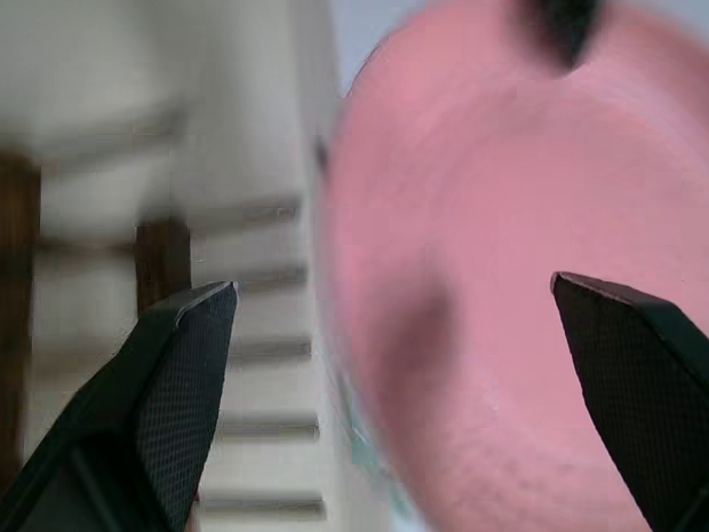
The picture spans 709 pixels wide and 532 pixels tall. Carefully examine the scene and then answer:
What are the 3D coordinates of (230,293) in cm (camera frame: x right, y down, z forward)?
(-2.7, 0.6, 9.9)

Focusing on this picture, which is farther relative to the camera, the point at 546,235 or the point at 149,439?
the point at 546,235

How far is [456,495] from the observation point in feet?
0.39

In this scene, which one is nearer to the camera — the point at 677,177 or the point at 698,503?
the point at 698,503

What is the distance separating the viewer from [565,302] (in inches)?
3.91

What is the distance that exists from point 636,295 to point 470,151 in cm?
8.5

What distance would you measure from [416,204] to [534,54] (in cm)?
8.0

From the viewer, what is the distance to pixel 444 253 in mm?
136

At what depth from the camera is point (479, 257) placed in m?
0.14

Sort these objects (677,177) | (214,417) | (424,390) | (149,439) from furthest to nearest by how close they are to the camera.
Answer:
(677,177)
(424,390)
(214,417)
(149,439)

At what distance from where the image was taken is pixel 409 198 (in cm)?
13.7

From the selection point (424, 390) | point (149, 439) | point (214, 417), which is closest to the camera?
point (149, 439)

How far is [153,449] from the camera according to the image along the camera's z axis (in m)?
0.06

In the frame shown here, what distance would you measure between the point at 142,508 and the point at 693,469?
78mm

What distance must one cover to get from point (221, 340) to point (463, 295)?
73mm

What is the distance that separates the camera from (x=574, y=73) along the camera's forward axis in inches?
6.81

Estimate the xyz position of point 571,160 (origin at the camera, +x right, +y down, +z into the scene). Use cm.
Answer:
(8.0, -3.9, 16.6)

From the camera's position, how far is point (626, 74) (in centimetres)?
17.5

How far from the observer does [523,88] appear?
16.5 centimetres

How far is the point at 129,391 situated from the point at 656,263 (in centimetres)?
17.6

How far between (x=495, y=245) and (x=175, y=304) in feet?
0.33

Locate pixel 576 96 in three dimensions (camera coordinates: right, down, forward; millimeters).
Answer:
(85, -65, 173)

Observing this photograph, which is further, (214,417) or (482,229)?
(482,229)
